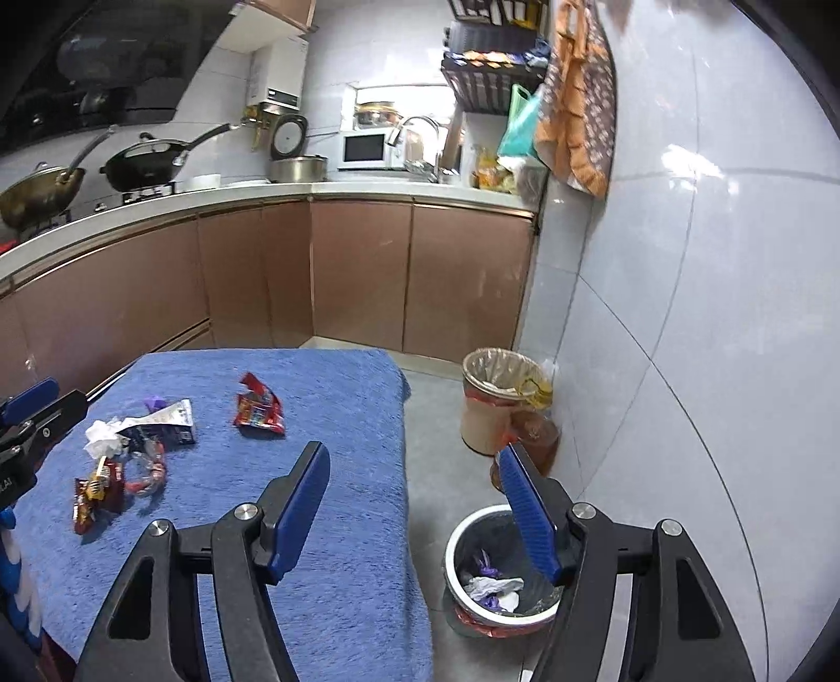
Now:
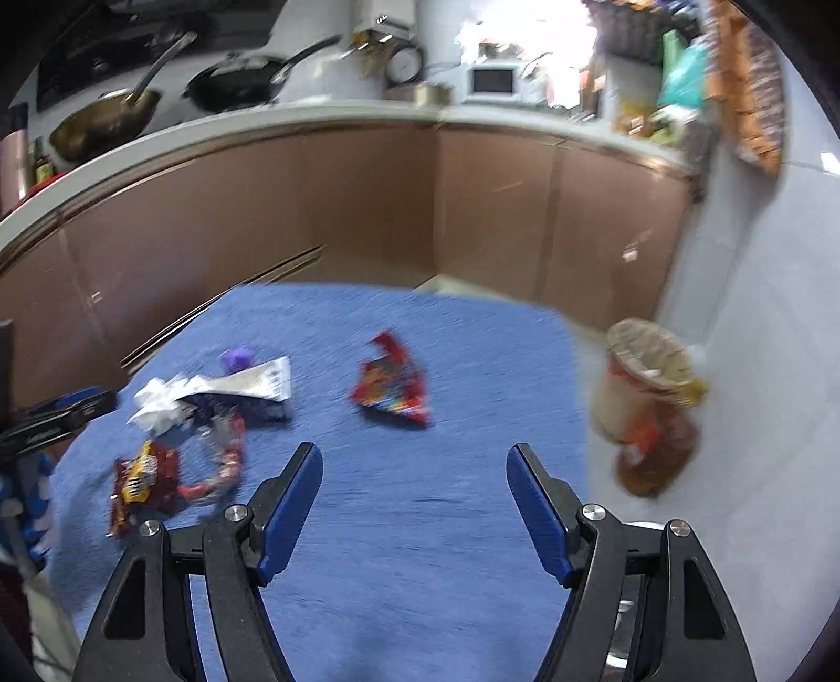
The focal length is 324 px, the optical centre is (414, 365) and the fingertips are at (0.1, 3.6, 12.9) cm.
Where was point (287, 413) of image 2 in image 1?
[193, 437]
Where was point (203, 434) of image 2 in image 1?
[136, 456]
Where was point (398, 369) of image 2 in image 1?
[260, 398]
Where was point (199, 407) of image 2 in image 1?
[132, 438]
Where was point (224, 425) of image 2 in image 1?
[151, 445]
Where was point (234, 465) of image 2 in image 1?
[161, 471]
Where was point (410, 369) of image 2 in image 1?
[268, 398]
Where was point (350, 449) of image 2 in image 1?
[235, 457]
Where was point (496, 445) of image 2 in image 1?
[336, 447]
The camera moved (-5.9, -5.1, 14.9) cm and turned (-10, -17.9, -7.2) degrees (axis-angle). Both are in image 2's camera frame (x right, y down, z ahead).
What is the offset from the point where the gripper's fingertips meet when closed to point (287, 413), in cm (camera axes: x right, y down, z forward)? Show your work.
Match in image 1: (193, 437)
Lens distortion: too large to triangulate
Estimated depth ≈ 29.5 cm
Right of the camera ≈ -12.4 cm
Down from the camera ≈ 4.6 cm
Offset = (right, down, depth) − fingertips = (-12.4, 4.6, 29.5) − (0.1, 3.6, 12.9) = (-12.5, 1.0, 16.6) cm
Between the fingers? no
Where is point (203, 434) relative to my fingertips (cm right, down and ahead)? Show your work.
Match in image 1: (136, 456)
Lens distortion: too large to triangulate
Estimated depth ≈ 25.9 cm
Right of the camera ≈ -20.4 cm
Down from the camera ≈ 6.6 cm
Offset = (right, down, depth) − fingertips = (-20.4, 6.6, 25.9) − (0.1, 3.6, 12.9) = (-20.5, 3.0, 13.0) cm
Between the fingers? no
